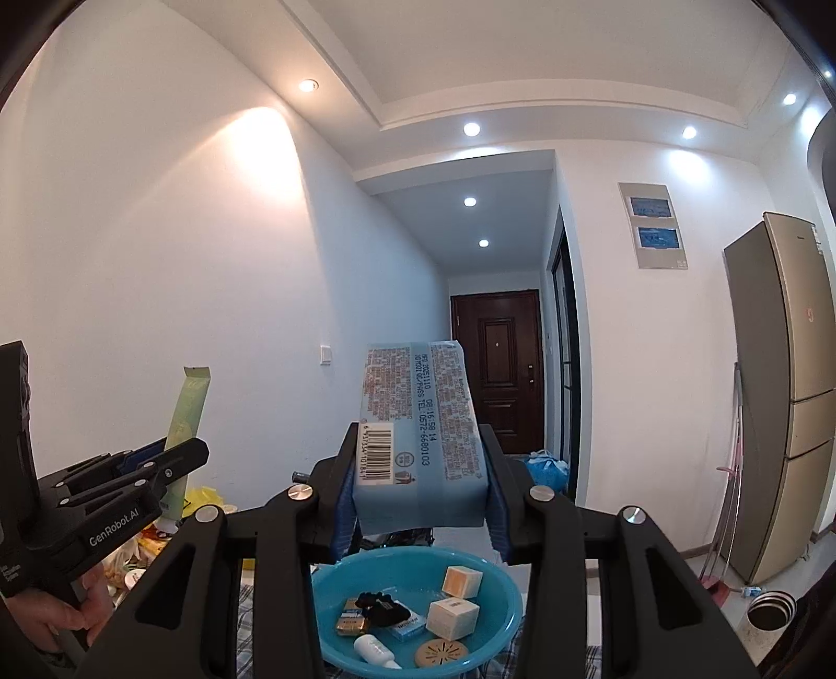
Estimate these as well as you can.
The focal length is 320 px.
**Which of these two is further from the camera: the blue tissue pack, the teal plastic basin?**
It would be the teal plastic basin.

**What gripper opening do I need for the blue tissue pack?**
Maybe 3.8 cm.

